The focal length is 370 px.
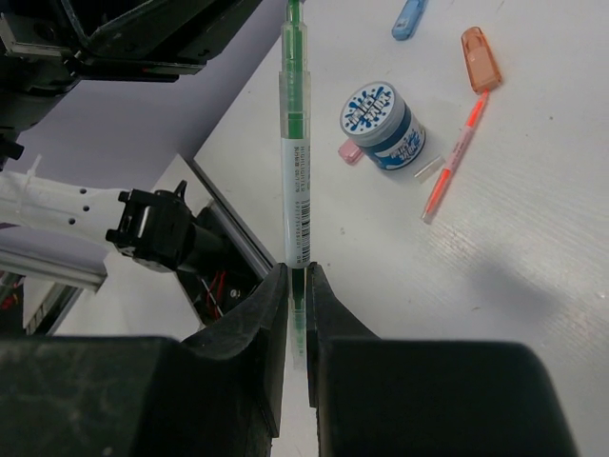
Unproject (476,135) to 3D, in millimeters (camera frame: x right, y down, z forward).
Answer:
(159, -87, 361)

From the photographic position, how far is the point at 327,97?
51.7 centimetres

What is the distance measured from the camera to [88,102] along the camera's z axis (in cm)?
60.1

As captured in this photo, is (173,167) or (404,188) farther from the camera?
(173,167)

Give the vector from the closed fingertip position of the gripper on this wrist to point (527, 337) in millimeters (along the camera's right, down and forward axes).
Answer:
(166, 64, 126)

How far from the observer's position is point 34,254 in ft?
2.203

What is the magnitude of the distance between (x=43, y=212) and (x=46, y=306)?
61.3 centimetres

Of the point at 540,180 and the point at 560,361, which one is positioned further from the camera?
the point at 540,180

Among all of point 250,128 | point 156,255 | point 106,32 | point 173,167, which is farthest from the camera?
point 173,167

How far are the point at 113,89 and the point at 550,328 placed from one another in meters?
0.676

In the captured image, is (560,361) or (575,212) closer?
(560,361)

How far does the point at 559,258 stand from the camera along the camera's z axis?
28.1 centimetres

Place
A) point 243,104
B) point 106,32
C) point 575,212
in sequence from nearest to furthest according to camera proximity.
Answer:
point 106,32
point 575,212
point 243,104

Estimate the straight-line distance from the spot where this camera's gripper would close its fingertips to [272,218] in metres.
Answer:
0.353

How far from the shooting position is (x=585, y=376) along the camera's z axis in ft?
0.812

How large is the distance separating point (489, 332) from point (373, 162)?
8.58 inches

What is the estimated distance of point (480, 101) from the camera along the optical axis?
1.203 ft

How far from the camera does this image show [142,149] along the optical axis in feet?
2.242

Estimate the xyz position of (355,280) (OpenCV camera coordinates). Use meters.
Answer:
(0.044, 0.056, 0.385)

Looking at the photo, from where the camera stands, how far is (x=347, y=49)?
528 millimetres

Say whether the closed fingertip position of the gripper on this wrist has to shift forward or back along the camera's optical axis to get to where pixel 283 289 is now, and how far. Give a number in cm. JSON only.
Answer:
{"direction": "back", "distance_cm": 3.4}

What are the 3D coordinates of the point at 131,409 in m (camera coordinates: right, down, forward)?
(-0.015, 0.015, 0.030)

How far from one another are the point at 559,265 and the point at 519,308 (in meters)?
0.044

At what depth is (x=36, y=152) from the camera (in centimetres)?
59.9

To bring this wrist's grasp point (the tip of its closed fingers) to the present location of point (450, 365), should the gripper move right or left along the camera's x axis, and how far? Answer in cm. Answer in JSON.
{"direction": "right", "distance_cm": 1.8}

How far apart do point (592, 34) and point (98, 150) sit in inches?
27.50

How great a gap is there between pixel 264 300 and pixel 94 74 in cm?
10.8
